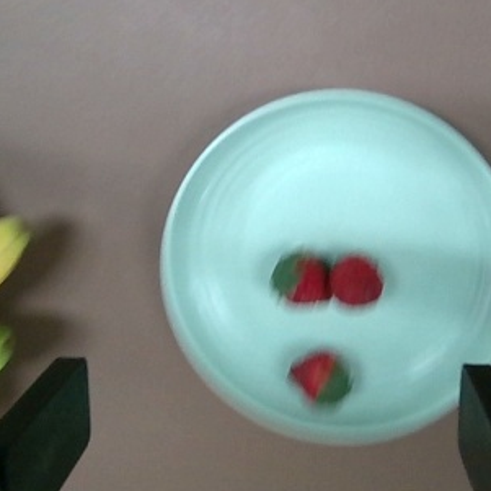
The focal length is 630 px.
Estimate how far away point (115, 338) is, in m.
0.395
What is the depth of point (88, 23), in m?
0.368
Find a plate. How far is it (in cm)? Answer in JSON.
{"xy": [333, 173], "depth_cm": 36.2}
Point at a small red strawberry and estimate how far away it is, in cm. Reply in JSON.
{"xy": [322, 374], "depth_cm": 36.4}
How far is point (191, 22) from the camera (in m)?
0.362
